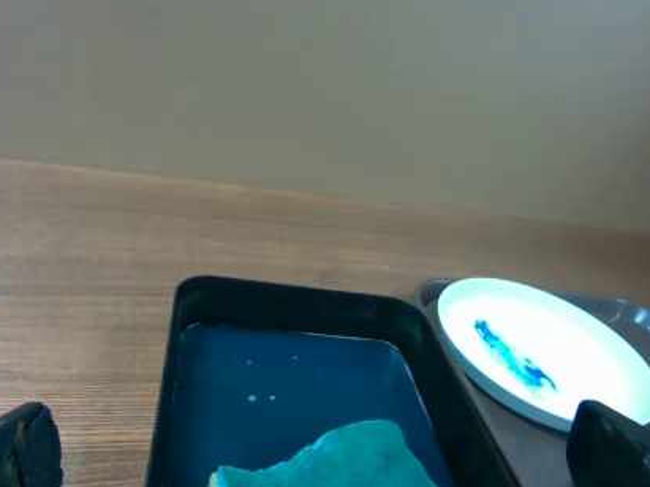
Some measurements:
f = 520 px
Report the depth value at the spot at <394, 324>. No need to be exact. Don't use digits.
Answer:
Sixteen inches
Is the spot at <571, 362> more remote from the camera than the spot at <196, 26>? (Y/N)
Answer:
N
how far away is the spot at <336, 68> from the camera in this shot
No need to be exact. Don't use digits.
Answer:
Twenty-three inches
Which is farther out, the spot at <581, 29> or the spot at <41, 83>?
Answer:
The spot at <581, 29>
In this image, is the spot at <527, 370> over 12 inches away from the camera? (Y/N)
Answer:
Y
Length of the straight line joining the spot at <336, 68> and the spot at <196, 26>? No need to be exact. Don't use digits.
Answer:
Six inches
